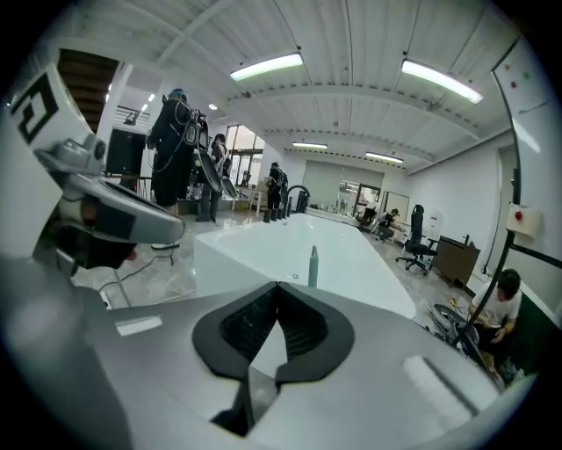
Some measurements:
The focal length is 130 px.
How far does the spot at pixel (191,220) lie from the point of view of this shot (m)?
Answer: 2.39
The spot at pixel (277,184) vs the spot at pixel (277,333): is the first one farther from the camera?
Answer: yes
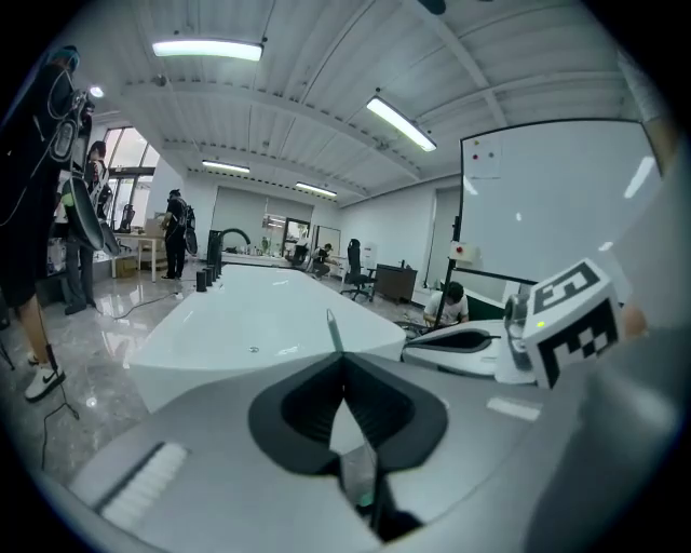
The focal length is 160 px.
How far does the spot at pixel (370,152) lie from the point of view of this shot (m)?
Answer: 2.70
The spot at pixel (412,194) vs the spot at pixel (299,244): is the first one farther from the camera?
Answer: no
